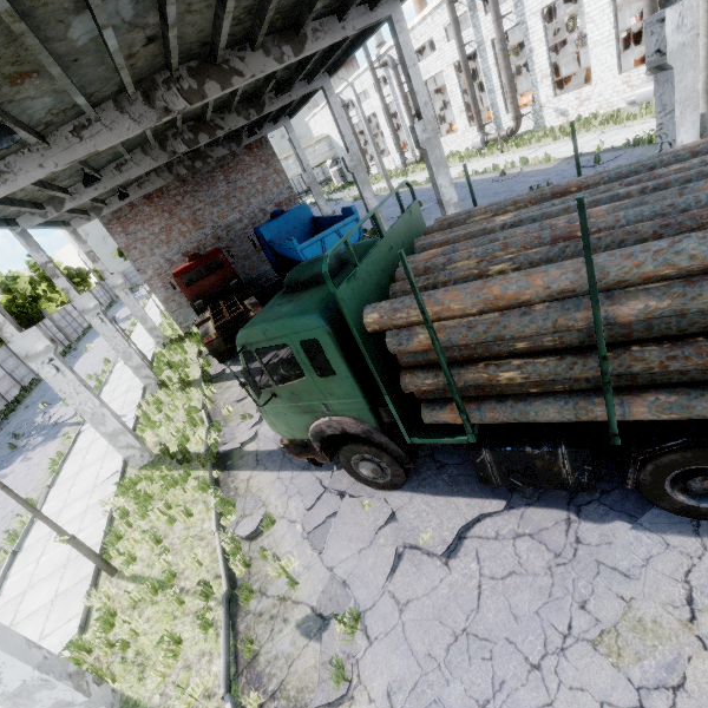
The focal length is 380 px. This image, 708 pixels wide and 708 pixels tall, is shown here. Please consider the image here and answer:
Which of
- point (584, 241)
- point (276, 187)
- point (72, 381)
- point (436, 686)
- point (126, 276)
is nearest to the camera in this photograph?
point (584, 241)

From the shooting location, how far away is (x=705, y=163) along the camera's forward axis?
394 cm

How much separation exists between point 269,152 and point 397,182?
19181 mm

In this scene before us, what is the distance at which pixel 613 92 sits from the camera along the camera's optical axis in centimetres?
2347

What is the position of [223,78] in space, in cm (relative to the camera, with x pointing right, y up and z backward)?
(-328, 692, -951)

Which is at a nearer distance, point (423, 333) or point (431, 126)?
point (423, 333)

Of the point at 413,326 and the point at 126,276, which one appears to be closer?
the point at 413,326

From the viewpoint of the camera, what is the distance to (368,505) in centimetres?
652

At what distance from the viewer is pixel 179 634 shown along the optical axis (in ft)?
19.7

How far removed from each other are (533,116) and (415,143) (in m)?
23.1

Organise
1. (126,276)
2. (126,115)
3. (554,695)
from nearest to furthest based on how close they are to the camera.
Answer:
(554,695) < (126,115) < (126,276)

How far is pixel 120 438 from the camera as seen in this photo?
1107cm

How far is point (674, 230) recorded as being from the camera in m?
3.17

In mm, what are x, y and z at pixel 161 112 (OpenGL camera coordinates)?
(-4718, 5888, -9223)

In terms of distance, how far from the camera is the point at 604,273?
10.1 feet

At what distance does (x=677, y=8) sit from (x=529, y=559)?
8.23 metres

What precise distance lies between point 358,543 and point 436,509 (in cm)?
140

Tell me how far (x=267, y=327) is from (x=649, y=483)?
5.16m

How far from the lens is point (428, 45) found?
4904cm

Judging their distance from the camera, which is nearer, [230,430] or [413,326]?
[413,326]

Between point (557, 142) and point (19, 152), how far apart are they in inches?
1022

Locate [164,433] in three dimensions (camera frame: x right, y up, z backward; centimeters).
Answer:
(-647, -273, -1281)

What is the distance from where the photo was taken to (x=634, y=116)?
19857mm
